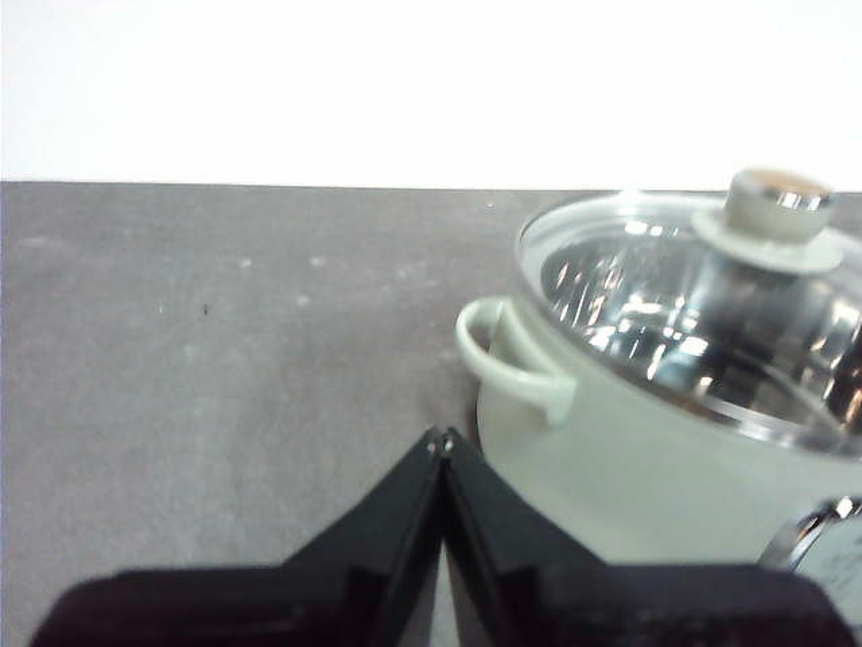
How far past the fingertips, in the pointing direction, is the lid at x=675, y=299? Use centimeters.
29.2cm
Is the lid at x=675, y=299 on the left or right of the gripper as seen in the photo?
right
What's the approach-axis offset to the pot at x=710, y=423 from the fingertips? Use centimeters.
8.7cm
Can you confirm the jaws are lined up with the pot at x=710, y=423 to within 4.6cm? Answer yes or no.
no
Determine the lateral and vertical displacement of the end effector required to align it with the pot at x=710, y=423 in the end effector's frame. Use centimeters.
right by 10.1cm, then down by 4.4cm
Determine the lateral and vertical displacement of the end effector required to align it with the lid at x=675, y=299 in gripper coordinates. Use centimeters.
right by 16.3cm, then down by 6.2cm
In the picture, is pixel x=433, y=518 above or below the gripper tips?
below
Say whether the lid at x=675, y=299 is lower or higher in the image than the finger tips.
higher
